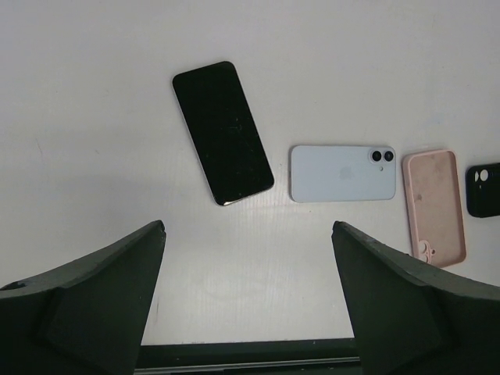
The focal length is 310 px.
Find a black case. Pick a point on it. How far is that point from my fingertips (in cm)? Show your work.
Where the fingertips would meet: at (248, 227), depth ≈ 14.9 cm
Black case: at (483, 190), depth ≈ 43.8 cm
Ahead = object depth - fingertip depth = 43.8 - 14.9 = 28.9 cm
Right of the fingertips ≈ 33.7 cm
Down from the fingertips ≈ -2.0 cm
Total distance = sqrt(ahead^2 + right^2 + down^2) = sqrt(28.9^2 + 33.7^2 + (-2.0)^2) = 44.4 cm
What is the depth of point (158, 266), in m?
0.14
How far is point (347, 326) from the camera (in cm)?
40.4
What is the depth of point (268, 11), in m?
0.36
